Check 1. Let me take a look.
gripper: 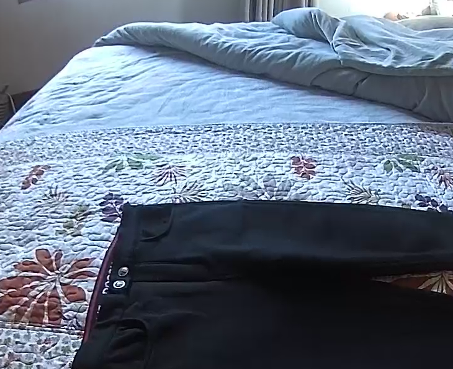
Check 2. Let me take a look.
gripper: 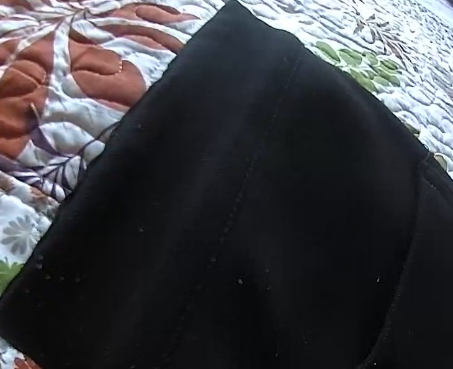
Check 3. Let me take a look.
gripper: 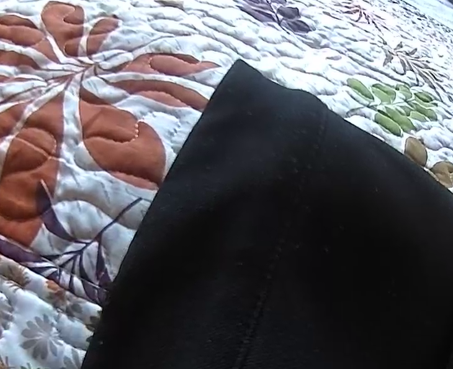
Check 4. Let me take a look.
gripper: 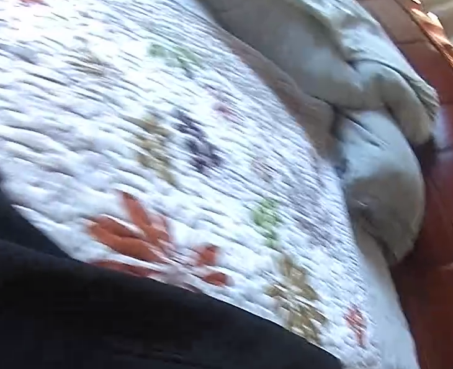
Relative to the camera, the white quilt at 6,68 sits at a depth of 27.0 cm.
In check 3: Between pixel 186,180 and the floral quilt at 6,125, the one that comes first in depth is pixel 186,180.
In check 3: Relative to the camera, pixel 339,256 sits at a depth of 9.6 cm.
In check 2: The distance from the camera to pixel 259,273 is 10.0 cm.
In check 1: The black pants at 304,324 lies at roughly 46.8 cm from the camera.
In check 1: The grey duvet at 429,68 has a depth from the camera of 96.3 cm.
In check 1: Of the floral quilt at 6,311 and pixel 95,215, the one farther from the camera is pixel 95,215.
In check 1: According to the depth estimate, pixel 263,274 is 54.2 cm from the camera.
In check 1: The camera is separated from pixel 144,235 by 62.3 cm.
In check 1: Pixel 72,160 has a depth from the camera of 86.7 cm.
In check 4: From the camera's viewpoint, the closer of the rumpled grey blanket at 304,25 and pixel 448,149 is the rumpled grey blanket at 304,25.
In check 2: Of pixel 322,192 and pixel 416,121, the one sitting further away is pixel 416,121.
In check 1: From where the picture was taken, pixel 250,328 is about 46.7 cm away.
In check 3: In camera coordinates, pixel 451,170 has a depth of 21.9 cm.
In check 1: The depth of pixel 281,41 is 138.2 cm.
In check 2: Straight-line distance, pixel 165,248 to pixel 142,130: 3.0 cm.
